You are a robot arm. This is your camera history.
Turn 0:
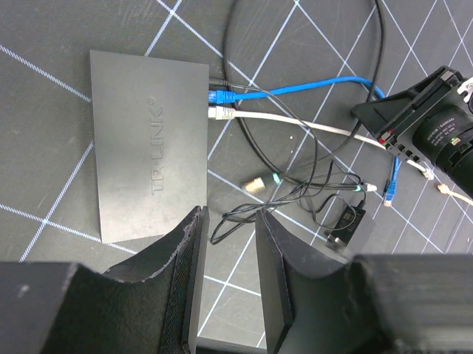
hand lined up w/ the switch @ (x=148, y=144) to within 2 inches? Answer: no
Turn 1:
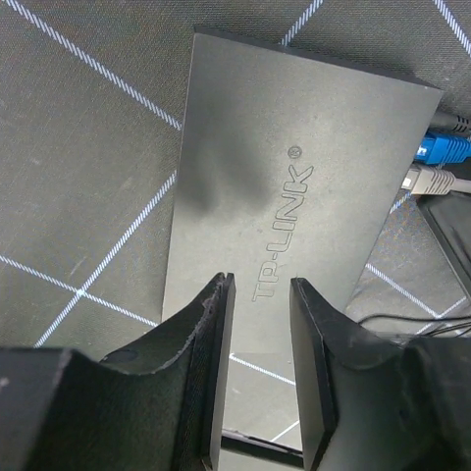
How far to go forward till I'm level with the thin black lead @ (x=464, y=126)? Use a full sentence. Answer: Depth-wise, along the approach, the thin black lead @ (x=464, y=126) lies in front of the fingers by 2.6 inches.
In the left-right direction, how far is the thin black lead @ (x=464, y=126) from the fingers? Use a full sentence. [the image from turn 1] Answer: The left-right offset of the thin black lead @ (x=464, y=126) with respect to the end effector is 3.6 inches to the right.
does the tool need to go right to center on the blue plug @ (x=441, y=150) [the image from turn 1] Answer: yes
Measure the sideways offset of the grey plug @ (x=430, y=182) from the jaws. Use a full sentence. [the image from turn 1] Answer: The side offset from the fingertips to the grey plug @ (x=430, y=182) works out to 3.2 inches to the right.
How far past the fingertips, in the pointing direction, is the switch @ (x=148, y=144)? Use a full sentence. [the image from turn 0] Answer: The along-axis distance from the fingertips to the switch @ (x=148, y=144) works out to 4.0 inches.
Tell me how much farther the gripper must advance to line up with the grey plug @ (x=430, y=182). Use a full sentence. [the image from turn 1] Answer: The remaining forward travel before the fingers are even with the grey plug @ (x=430, y=182) is 2.2 inches.
